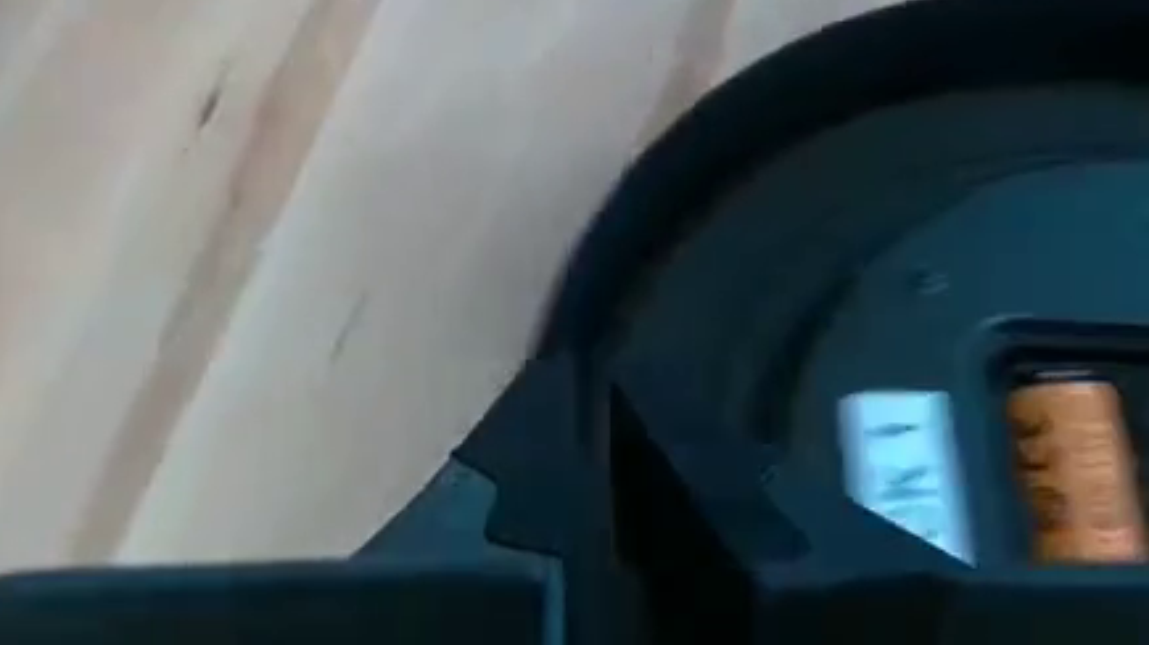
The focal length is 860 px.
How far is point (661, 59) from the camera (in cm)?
20.7
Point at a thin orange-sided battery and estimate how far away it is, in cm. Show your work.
Location: (1063, 405)
Endpoints: (1022, 480), (1131, 459)
Apparent size = √((1131 - 1022)² + (480 - 459)²) = 111 px
Physical size ≈ 1.4 cm
Distance = focal length × physical size / apparent size = 860 × 1.4 / 111 = 10.8 cm
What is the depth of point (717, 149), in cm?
15.0
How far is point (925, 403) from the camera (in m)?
0.119
